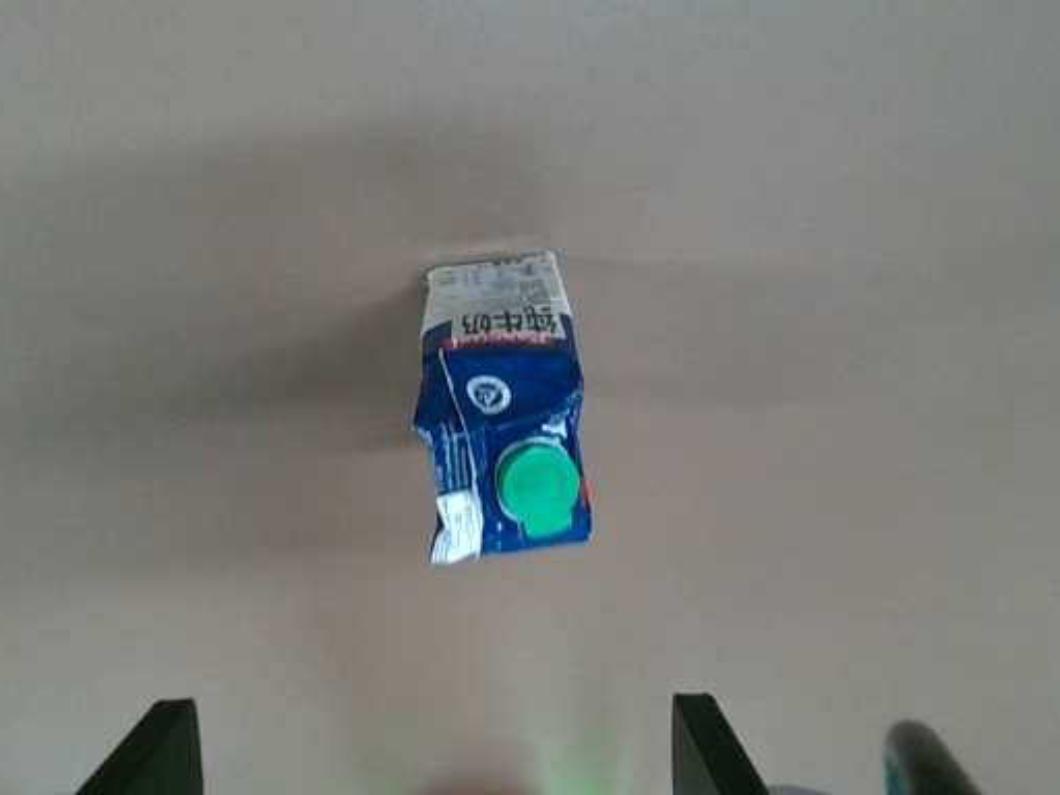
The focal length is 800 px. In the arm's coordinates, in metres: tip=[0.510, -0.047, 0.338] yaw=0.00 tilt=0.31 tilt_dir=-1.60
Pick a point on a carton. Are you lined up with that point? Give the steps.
Carton: pixel (508, 435)
Spot straight below the gripper: (459, 400)
Error right in the picture ≈ 0.018 m
Error up in the picture ≈ -0.012 m
Picture right, in the arm's axes = (cos(yaw), sin(yaw)) = (cos(0.00), sin(0.00)) = (1.000, 0.000)
Picture up, in the arm's axes = (-sin(yaw), cos(yaw)) = (0.000, 1.000)
Move = error right × picture right + error up × picture up = 0.018 × (1.000, 0.000) + (-0.012) × (0.000, 1.000) = (0.018, -0.012) m
Target = tip + move = (0.510, -0.047) + (0.018, -0.012) = (0.528, -0.059) m
Distance to move = √(0.018² + (-0.012)²) = 0.022 m
Lined up (within 0.02 m)? 0.022 ≥ 0.02, so no
